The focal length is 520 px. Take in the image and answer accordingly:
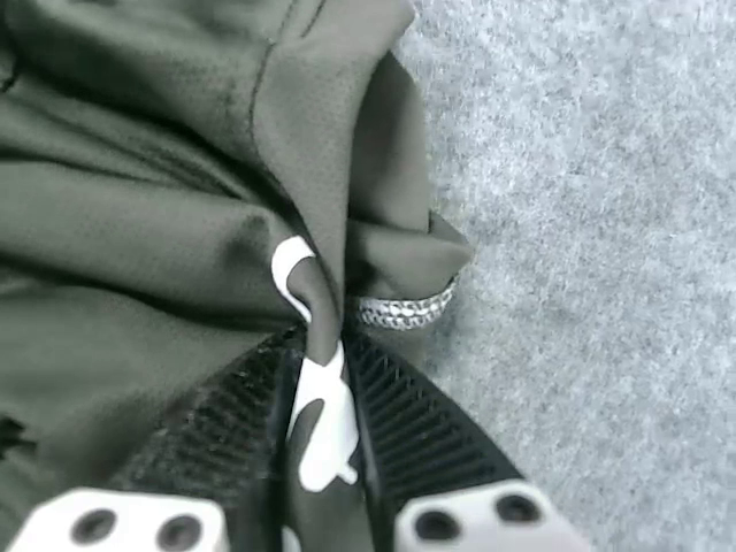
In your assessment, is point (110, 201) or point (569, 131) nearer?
point (110, 201)

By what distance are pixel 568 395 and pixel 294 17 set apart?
0.130m

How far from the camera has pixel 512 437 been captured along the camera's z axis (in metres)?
0.152

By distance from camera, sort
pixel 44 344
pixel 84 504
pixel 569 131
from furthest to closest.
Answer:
pixel 569 131 → pixel 44 344 → pixel 84 504

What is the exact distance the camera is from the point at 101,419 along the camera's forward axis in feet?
0.416

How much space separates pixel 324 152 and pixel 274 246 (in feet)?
0.087

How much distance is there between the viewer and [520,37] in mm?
156

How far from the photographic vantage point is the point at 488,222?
0.505 feet

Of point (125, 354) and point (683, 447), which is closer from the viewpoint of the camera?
point (125, 354)

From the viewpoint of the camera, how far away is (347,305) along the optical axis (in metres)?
0.137

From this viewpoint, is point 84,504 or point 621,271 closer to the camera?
point 84,504

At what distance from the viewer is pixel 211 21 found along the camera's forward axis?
134 mm

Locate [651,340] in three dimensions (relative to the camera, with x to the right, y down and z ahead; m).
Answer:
(0.088, 0.021, 0.159)

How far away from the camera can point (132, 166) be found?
13.7cm

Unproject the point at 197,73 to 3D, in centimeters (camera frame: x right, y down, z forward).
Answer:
(-3.9, -4.7, 12.5)

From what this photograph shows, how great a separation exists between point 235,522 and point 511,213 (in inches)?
4.48

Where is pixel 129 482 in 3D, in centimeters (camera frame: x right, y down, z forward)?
(-3.6, 3.3, 8.1)

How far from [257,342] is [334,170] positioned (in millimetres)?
50

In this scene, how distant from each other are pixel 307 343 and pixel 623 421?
0.335 feet

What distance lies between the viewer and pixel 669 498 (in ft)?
0.519

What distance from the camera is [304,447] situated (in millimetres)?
107

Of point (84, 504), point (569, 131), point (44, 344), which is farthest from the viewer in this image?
point (569, 131)

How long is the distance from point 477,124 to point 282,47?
0.061 metres
